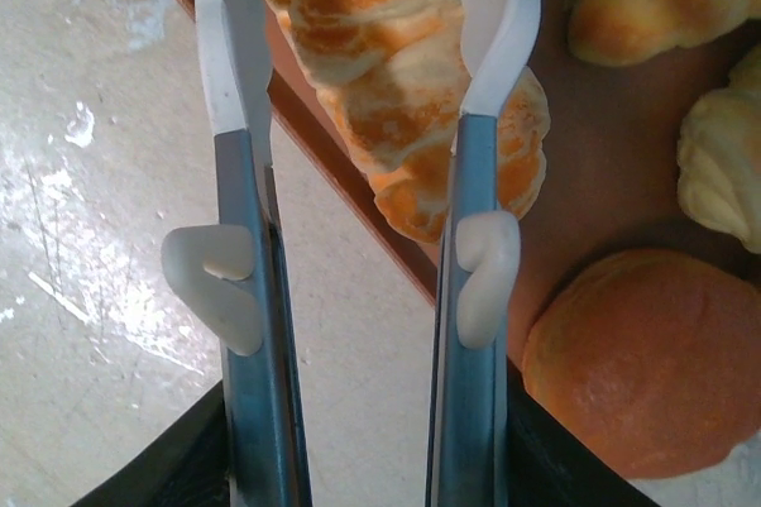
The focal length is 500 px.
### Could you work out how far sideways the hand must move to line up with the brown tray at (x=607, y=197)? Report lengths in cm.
right: 9.6 centimetres

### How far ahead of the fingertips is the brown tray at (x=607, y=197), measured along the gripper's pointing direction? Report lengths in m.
about 0.109 metres

